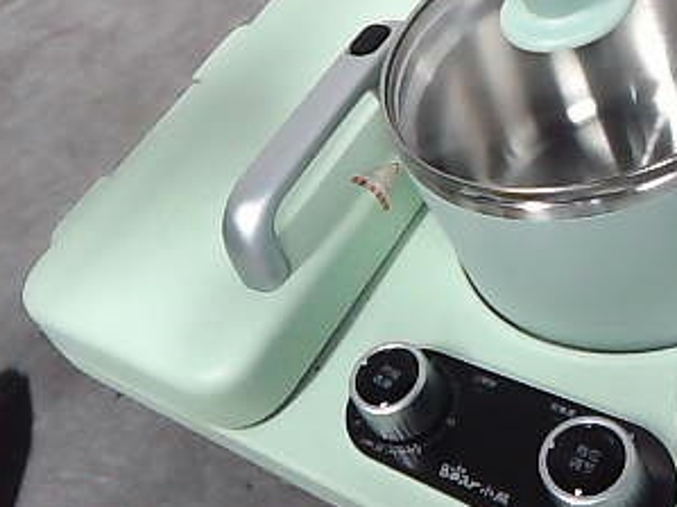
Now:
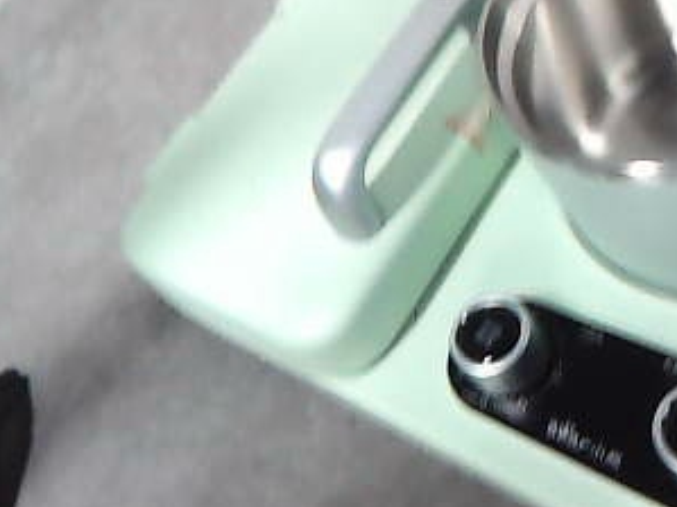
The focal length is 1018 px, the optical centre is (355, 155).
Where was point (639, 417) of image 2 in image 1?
[529, 455]
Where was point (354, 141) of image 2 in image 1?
[266, 189]
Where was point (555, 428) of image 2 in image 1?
[447, 473]
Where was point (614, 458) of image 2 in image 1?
[502, 498]
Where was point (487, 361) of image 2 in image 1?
[384, 405]
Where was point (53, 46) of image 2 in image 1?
out of view
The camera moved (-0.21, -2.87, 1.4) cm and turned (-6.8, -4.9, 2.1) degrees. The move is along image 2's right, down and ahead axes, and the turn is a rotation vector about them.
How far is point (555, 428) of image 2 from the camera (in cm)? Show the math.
Match in image 1: (447, 473)
Lens distortion: small
Corrected for the turn = (447, 473) rotated by (6.8, 4.9, -2.1) degrees = (541, 342)
Disparity in y = 342 - 428 = -86 px
Pixels from centre = 342 - 155 = 187 px
Depth = (focal length × move down - pixels from centre × move ahead) / disparity = (1018 × (-2.87) - 187 × 1.4) / (-86) = (-2921.66 - 261.8) / (-86) = -3183.46 / (-86) = 37.0 cm
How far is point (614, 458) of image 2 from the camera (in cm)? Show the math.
Match in image 1: (502, 498)
Lens distortion: small
Corrected for the turn = (502, 498) rotated by (6.8, 4.9, -2.1) degrees = (596, 365)
Disparity in y = 365 - 458 = -93 px
Pixels from centre = 365 - 155 = 210 px
Depth = (focal length × move down - pixels from centre × move ahead) / disparity = (1018 × (-2.87) - 210 × 1.4) / (-93) = (-2921.66 - 294) / (-93) = -3215.66 / (-93) = 34.6 cm
